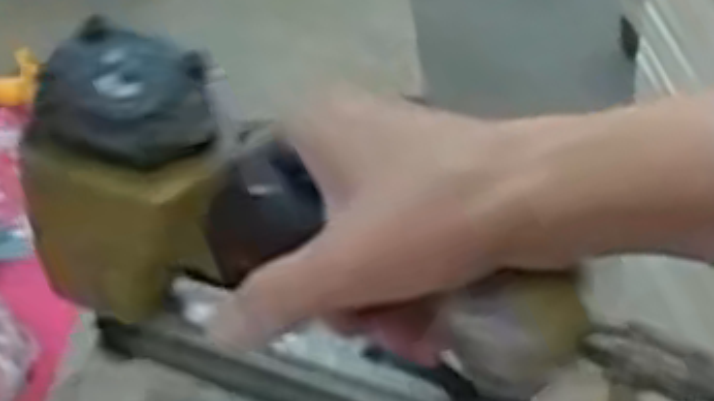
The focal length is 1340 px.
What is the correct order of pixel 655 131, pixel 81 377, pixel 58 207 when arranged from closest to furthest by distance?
pixel 655 131, pixel 58 207, pixel 81 377

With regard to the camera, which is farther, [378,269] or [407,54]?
[407,54]

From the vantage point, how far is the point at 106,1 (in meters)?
1.291

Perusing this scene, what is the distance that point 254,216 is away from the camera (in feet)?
1.487

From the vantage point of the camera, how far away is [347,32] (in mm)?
1162

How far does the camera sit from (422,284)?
0.423 m

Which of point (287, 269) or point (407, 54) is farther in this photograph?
point (407, 54)

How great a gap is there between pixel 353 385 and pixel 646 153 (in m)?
0.171

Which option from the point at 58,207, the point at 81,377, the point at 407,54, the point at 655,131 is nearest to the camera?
the point at 655,131

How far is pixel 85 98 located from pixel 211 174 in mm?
47

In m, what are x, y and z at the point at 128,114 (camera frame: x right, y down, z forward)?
(-0.072, -0.027, 0.424)

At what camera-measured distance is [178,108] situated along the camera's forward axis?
432 mm

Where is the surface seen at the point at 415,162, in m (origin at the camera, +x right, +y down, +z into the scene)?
(0.018, -0.012, 0.414)

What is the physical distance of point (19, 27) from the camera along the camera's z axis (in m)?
1.243

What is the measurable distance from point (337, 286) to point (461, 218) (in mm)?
49

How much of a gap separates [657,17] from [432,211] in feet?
1.476

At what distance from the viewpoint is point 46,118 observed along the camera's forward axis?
0.419 m

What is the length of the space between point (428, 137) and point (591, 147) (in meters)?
0.051

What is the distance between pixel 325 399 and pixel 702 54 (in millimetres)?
349

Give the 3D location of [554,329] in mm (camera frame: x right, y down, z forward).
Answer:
(65, 42, 436)

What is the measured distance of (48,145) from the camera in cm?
42.2

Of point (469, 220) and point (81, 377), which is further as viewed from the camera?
point (81, 377)

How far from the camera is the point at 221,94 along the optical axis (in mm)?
442
